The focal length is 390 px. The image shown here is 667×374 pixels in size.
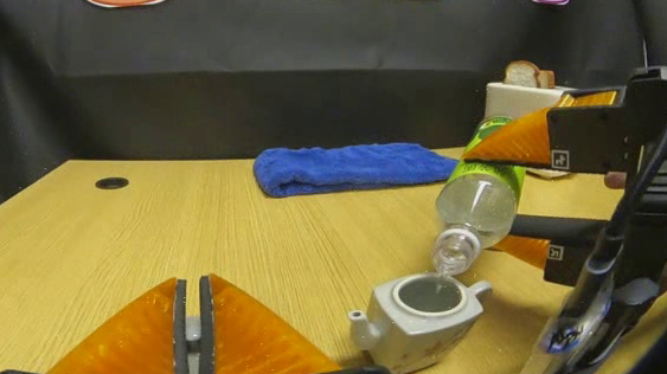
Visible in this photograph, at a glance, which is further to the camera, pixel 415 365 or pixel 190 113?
pixel 190 113

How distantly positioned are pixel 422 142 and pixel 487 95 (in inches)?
6.83

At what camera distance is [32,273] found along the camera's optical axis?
24.6cm

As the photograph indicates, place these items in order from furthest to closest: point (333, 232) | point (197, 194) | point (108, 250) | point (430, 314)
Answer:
point (197, 194) > point (333, 232) > point (108, 250) > point (430, 314)

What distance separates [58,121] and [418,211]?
26.25 inches

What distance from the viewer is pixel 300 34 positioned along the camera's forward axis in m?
0.628

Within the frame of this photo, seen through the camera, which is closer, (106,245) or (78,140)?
(106,245)

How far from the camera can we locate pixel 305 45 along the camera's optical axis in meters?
0.636

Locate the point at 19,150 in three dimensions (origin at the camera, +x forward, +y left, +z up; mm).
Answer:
(567, 624, 62)

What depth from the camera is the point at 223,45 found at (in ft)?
1.978

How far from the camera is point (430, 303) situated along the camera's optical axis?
8.24 inches

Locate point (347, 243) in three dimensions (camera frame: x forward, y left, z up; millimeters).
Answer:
(399, -18, -67)

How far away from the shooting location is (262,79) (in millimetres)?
637

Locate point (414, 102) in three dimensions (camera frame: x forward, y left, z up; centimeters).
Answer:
(71.8, -16.5, 17.6)

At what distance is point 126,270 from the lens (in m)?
0.293

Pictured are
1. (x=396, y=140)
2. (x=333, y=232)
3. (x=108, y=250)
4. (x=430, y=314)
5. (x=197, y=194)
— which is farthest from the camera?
(x=396, y=140)

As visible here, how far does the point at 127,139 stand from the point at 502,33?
814 mm

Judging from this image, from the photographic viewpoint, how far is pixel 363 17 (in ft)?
2.106

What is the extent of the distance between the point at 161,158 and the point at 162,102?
0.124 meters

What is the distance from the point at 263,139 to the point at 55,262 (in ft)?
1.535

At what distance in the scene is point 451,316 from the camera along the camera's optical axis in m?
0.188

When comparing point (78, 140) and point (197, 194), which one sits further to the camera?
point (78, 140)

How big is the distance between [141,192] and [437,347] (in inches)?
17.83
